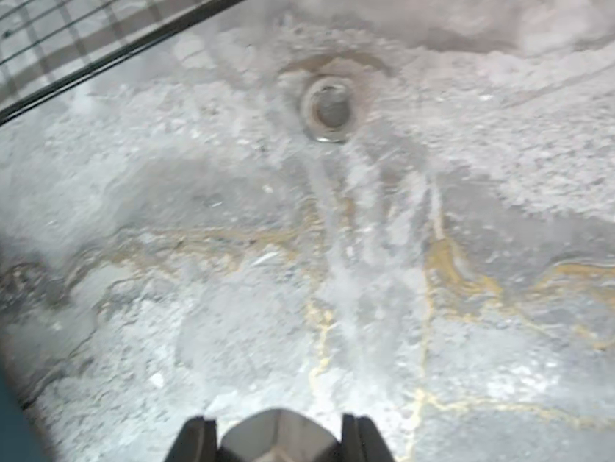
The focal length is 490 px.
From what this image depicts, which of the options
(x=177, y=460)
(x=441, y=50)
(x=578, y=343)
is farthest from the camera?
(x=578, y=343)

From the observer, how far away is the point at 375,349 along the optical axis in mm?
196

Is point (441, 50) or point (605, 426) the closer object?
point (441, 50)

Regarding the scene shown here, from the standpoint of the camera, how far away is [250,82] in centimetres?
17.6

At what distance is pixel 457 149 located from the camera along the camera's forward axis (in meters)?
0.17

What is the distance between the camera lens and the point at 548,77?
16.7 centimetres

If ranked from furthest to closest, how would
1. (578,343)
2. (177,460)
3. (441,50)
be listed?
(578,343), (441,50), (177,460)

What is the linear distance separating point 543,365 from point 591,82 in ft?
0.31

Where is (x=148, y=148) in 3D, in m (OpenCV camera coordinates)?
(-0.062, -0.030, 0.185)

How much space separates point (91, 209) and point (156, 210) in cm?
2.7

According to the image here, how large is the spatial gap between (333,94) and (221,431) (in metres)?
0.13

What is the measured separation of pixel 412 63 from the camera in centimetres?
17.0

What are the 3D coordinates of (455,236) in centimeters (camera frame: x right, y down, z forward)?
(5.3, 0.0, 18.3)

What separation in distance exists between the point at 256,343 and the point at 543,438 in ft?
0.36

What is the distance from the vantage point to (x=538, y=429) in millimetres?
197

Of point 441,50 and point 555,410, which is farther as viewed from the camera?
point 555,410

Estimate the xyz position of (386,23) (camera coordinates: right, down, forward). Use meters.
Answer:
(0.027, -0.068, 0.167)

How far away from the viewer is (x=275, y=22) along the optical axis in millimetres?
170

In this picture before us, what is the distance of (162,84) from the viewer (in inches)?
7.04

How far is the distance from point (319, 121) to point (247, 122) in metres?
0.03

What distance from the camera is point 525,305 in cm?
18.6

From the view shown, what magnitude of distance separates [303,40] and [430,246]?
0.275 ft

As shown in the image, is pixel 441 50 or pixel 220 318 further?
pixel 220 318
